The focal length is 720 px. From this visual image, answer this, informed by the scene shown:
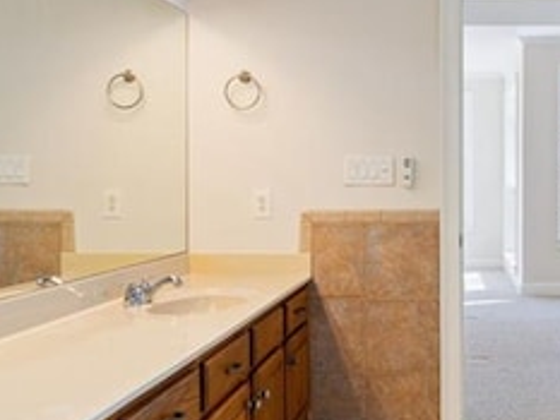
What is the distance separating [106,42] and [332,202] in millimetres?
1033

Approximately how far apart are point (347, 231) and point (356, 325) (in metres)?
0.40

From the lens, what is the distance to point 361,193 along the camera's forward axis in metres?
3.03

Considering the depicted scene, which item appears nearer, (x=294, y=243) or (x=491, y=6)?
(x=294, y=243)

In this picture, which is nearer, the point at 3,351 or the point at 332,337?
the point at 3,351

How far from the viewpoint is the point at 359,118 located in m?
3.03

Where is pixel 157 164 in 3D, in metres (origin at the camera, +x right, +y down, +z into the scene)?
(-0.43, -0.17, 2.95)

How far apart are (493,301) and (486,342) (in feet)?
5.37

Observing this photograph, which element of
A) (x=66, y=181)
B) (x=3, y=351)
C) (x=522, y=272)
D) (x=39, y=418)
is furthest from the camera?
(x=522, y=272)

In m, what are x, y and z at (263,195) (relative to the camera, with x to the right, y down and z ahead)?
(-0.05, -0.06, 3.13)

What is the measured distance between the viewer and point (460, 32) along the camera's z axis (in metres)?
2.96

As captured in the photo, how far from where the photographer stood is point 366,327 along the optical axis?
9.94 ft

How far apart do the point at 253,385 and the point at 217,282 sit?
0.76m

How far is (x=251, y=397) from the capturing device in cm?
223

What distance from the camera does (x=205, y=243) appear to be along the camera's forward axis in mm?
3184

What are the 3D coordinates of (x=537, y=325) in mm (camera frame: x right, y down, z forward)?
(1980, 898, 5273)

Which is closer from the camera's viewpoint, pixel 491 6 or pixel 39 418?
pixel 39 418

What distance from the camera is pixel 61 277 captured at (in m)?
2.31

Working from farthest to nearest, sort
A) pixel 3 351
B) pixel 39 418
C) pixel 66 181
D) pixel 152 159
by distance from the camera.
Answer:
1. pixel 152 159
2. pixel 66 181
3. pixel 3 351
4. pixel 39 418

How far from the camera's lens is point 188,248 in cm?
319

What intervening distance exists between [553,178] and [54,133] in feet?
17.9

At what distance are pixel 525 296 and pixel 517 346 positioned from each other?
207 centimetres

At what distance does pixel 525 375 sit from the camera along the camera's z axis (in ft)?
13.0
